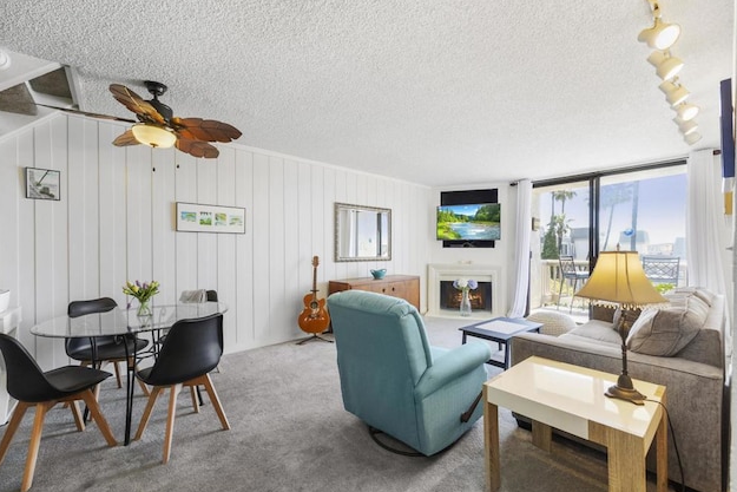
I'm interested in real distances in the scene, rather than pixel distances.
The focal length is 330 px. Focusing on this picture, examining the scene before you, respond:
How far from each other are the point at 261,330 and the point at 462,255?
3.78m

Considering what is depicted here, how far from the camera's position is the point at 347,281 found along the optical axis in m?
4.57

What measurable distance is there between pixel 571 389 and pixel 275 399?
2.08 m

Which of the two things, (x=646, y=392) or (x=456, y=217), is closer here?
(x=646, y=392)

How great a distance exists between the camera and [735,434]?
0.55 m

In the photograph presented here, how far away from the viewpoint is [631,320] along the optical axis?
289cm

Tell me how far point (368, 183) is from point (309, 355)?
2.81 meters

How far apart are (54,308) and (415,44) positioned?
3.52 meters

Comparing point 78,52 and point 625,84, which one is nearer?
point 78,52

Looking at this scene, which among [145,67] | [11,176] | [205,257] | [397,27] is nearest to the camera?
[397,27]

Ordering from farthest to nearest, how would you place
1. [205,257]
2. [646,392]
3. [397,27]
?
1. [205,257]
2. [397,27]
3. [646,392]

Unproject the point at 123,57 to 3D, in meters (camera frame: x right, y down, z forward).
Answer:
(-1.52, -1.17, 2.05)

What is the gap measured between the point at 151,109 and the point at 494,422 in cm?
257

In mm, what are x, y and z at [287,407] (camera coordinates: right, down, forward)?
(-618, 1226, 2495)

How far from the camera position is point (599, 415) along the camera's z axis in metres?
1.33

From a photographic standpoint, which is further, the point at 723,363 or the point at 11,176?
the point at 11,176

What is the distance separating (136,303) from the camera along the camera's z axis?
10.3ft

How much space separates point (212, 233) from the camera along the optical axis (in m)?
3.69

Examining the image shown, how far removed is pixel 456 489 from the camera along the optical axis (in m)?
1.65

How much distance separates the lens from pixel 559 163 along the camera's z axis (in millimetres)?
4503

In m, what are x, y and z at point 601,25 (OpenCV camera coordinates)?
(1.23, -1.16, 1.76)

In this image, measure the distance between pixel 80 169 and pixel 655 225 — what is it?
6.67 meters

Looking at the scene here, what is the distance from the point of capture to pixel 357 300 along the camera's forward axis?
74.7 inches
